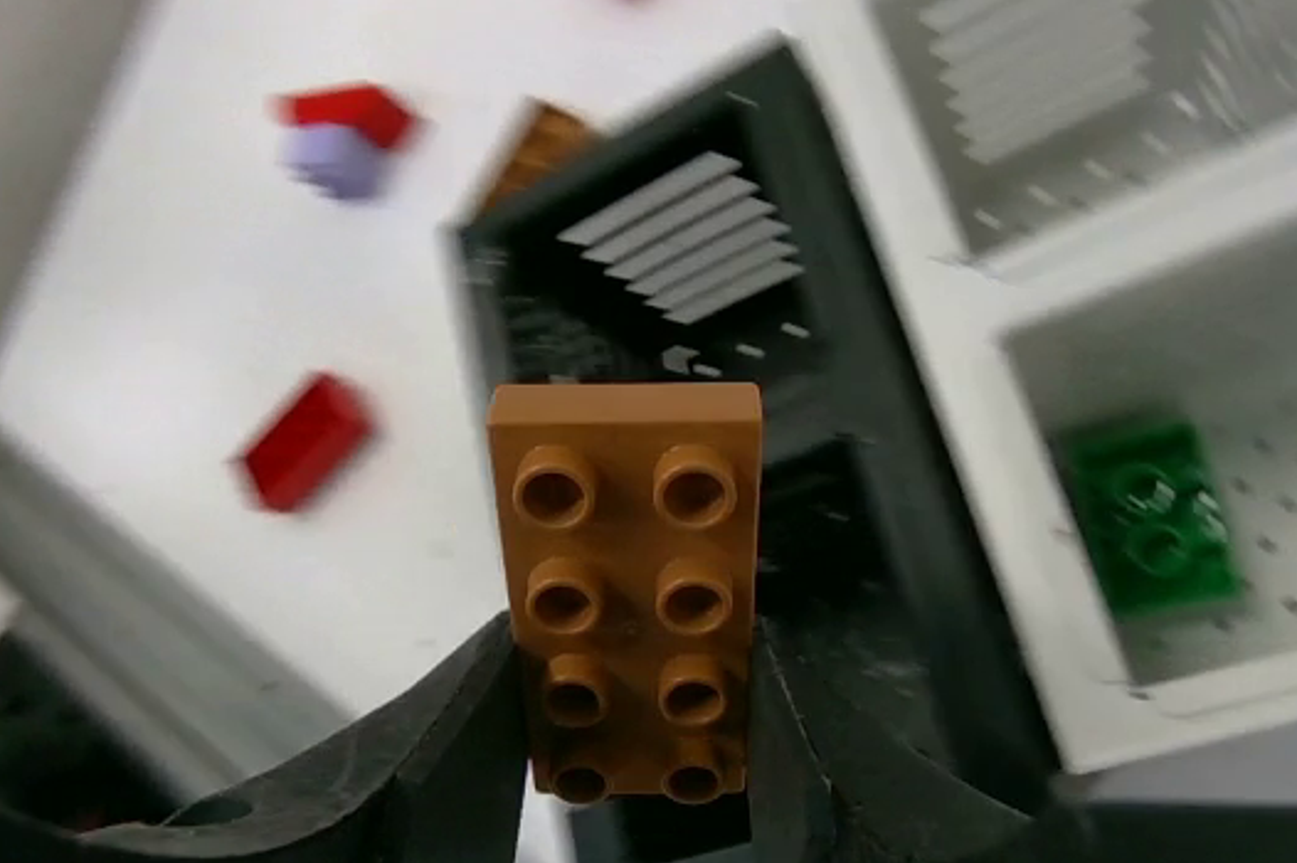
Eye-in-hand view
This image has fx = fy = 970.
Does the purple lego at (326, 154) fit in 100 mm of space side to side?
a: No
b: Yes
b
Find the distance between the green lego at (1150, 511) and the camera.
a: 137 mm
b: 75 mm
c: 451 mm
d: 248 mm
d
